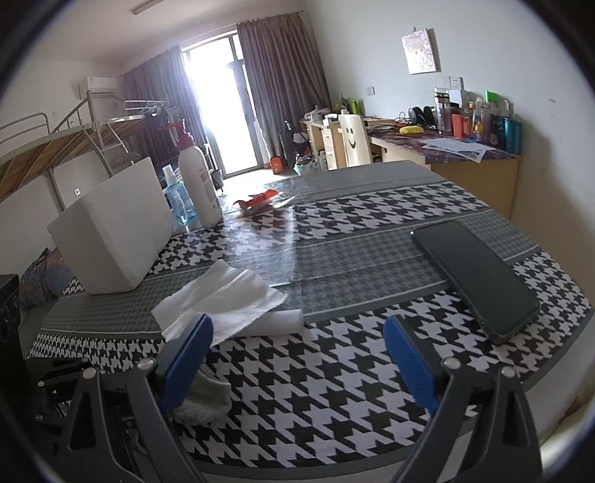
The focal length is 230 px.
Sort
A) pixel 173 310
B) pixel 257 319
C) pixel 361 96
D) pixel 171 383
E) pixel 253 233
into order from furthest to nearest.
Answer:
pixel 361 96, pixel 253 233, pixel 173 310, pixel 257 319, pixel 171 383

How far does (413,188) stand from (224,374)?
1.292 ft

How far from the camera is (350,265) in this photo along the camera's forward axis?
23.3cm

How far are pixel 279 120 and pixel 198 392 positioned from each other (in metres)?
3.75

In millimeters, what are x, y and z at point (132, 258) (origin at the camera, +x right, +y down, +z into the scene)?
(-244, 7, 273)

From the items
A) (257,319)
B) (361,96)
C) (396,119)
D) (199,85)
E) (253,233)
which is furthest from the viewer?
(199,85)

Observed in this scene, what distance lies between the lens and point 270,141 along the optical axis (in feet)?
10.87

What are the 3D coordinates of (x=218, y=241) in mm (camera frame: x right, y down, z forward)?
(-121, -18, 335)

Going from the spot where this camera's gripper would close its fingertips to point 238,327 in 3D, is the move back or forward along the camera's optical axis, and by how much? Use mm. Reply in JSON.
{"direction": "forward", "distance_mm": 42}

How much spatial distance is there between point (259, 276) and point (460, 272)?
196 mm

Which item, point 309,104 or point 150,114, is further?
point 309,104

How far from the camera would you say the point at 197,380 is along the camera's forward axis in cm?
12.4

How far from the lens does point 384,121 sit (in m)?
1.51

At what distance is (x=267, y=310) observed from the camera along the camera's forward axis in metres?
0.19

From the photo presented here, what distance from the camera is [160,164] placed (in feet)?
10.30

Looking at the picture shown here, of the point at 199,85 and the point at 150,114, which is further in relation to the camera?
the point at 199,85

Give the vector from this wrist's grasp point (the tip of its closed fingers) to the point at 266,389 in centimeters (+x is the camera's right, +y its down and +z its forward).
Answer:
(-2.3, 6.2, 1.3)

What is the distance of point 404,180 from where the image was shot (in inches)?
15.65

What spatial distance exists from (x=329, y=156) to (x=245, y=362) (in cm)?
197.3

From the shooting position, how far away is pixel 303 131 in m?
2.98

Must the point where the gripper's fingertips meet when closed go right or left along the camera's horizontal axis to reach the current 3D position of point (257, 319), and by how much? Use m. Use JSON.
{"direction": "left", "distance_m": 0.035}

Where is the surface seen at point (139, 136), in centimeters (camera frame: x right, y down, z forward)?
(-277.0, -204.4, 290.0)

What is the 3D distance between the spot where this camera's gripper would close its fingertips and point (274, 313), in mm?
63

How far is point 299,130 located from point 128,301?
3.35m

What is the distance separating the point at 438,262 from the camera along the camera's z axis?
0.629ft

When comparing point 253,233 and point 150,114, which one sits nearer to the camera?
point 253,233

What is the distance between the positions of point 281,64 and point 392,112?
2.39 metres
